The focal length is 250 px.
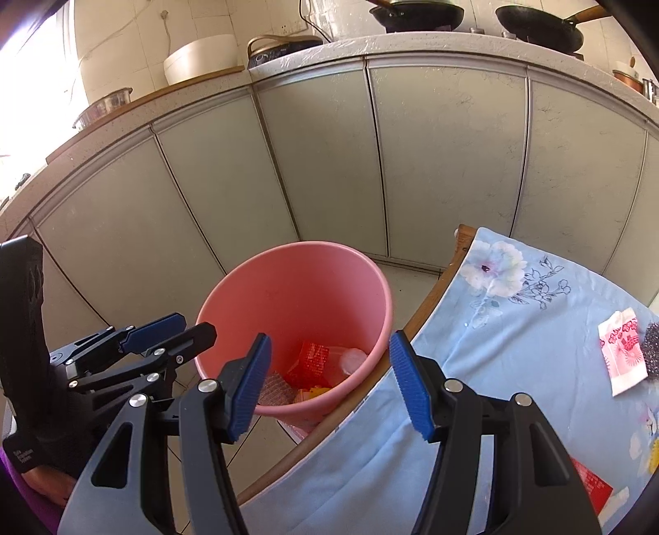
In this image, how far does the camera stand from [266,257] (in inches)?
13.23

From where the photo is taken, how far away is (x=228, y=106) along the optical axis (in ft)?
1.913

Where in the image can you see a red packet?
(593, 485)

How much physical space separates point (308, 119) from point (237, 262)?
1.633 feet

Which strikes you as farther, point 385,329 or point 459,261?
point 459,261

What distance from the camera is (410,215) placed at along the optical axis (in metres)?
0.733

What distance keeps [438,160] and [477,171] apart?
108 mm

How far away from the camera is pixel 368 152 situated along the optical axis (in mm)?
650

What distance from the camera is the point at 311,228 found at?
3.210 ft

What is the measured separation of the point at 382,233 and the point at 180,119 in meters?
0.710

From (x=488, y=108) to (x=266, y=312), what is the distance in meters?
0.632

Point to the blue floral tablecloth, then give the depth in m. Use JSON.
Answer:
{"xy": [515, 329], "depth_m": 0.193}

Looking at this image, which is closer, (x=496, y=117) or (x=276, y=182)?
(x=496, y=117)

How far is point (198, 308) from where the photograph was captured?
0.665 m

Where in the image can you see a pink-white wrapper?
[624,353]

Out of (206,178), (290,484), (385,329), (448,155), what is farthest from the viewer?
(206,178)

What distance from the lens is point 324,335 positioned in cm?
41.4

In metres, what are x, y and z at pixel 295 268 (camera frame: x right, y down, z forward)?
(-0.049, -0.005, 0.349)

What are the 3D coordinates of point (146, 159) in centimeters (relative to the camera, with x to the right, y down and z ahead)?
(-43.0, -26.2, 42.9)

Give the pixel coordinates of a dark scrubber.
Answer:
[652,346]

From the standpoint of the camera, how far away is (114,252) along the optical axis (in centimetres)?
41.2
